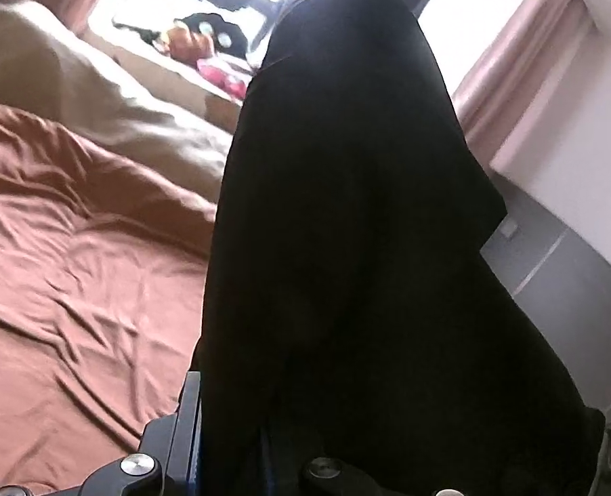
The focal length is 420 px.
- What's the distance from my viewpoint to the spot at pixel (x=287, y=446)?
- 3.3in
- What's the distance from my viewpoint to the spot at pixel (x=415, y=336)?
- 4.7in
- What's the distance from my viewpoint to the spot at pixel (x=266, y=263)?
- 3.9in
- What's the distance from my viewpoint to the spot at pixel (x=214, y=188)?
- 41.7in
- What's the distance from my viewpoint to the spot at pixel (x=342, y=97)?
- 4.2in
